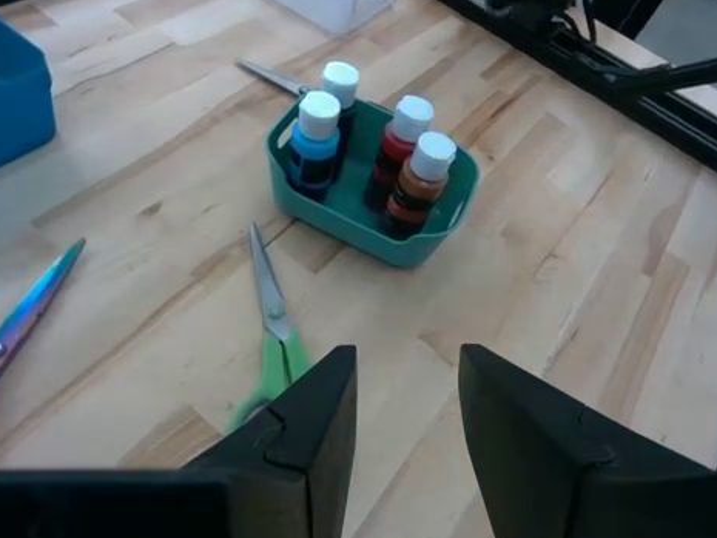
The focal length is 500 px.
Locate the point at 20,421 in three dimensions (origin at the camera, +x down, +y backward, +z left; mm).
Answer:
(88, -285, 194)

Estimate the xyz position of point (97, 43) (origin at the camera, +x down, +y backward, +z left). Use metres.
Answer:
(-0.211, -0.471, 0.245)

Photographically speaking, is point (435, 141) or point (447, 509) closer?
point (447, 509)

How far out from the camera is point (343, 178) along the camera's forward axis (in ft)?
1.411

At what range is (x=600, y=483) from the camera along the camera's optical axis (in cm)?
5.4

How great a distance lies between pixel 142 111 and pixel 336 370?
421 millimetres

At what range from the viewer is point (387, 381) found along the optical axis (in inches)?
13.55

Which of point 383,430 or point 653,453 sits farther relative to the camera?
point 383,430

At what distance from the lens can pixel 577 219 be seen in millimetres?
473

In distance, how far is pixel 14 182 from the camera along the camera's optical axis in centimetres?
37.1

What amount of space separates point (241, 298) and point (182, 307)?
0.131 feet

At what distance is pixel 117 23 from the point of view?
1.617 ft

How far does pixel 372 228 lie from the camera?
15.88 inches

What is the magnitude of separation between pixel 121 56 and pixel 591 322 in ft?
1.588

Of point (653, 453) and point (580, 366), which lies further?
point (580, 366)

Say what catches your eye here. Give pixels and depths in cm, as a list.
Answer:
- small teal tray [332,218]: 37.1 cm
- green scissors [272,324]: 34.5 cm

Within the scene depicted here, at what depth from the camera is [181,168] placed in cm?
41.0

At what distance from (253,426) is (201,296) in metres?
0.299
